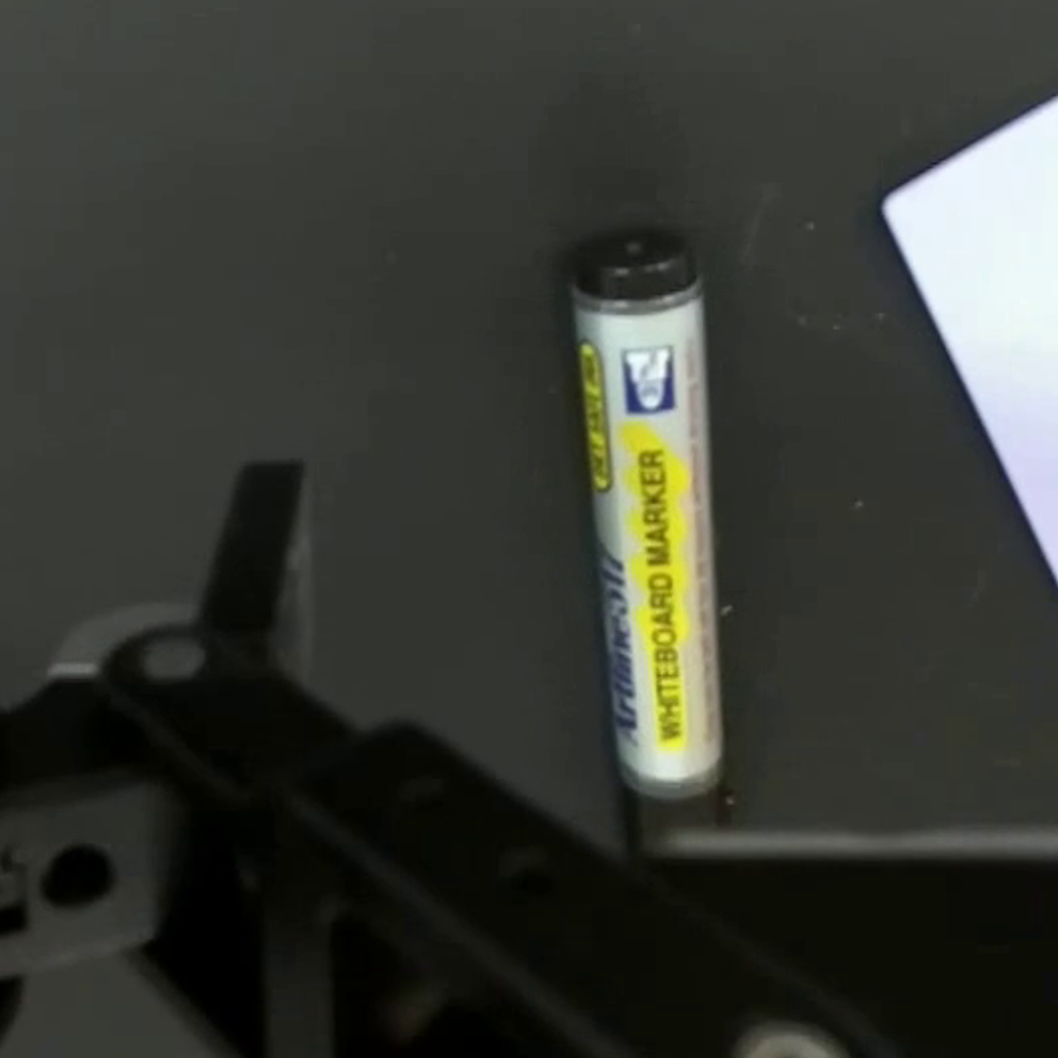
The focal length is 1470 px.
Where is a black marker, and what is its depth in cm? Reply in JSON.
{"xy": [651, 526], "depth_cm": 22.3}
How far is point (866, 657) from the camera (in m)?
0.256
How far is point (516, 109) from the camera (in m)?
0.217
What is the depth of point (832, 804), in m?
0.268
